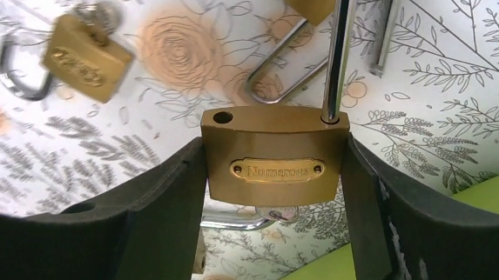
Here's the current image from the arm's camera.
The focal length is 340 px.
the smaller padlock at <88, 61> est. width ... 4 centimetres
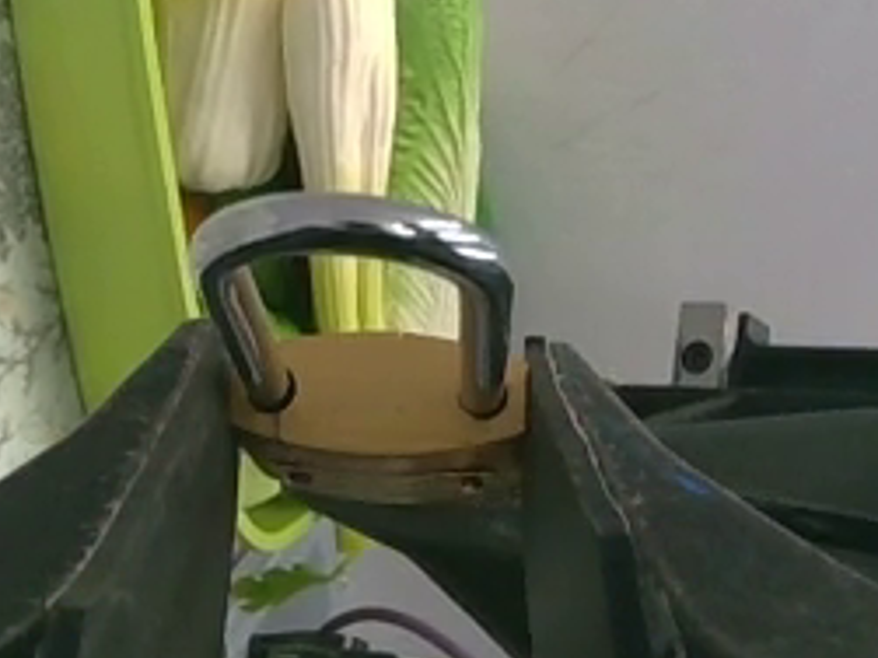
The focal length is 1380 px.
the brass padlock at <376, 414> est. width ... 3 centimetres
